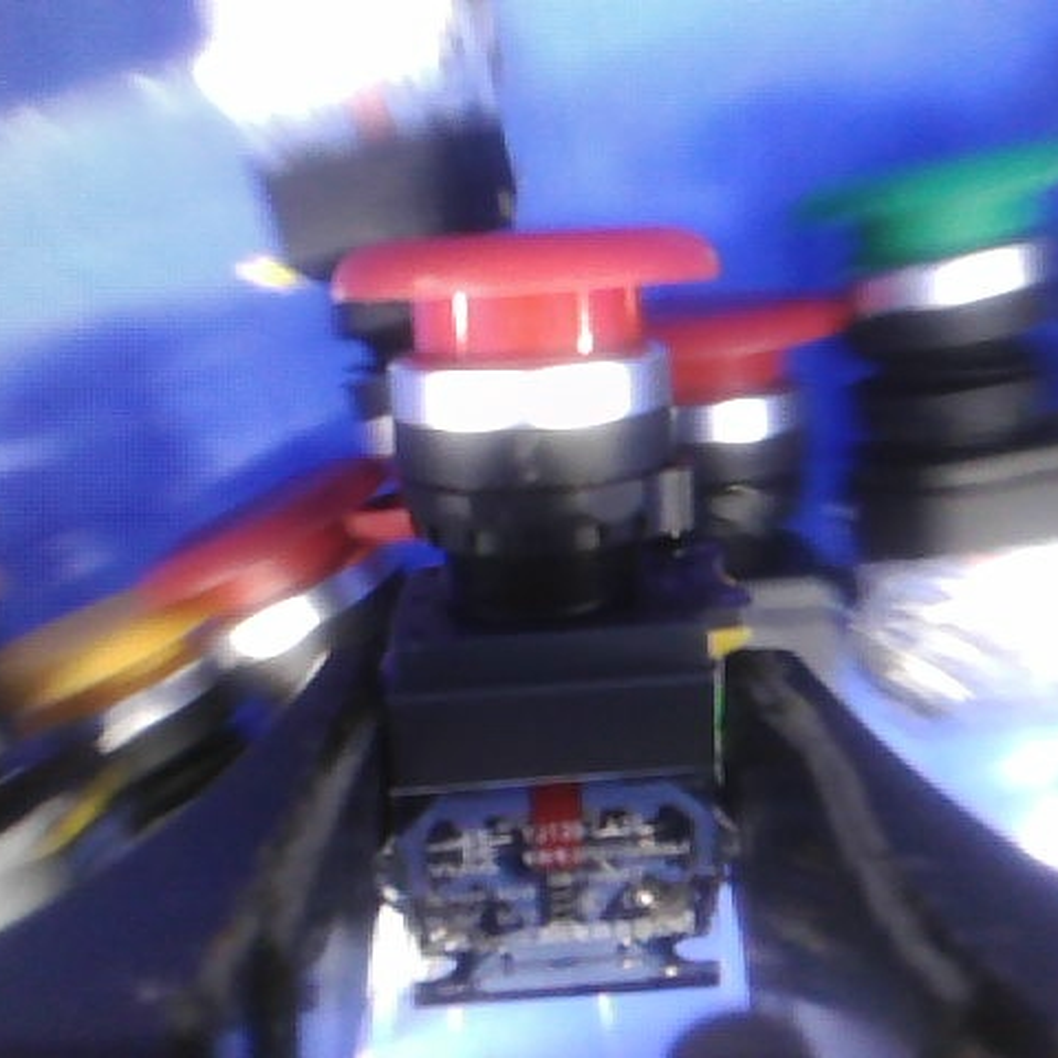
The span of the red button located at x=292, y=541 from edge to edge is 1.4 cm.
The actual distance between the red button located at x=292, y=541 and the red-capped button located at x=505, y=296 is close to 7.6 cm.
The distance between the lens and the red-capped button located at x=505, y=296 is 10.0 cm.
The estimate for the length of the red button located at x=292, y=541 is 3.4 cm.
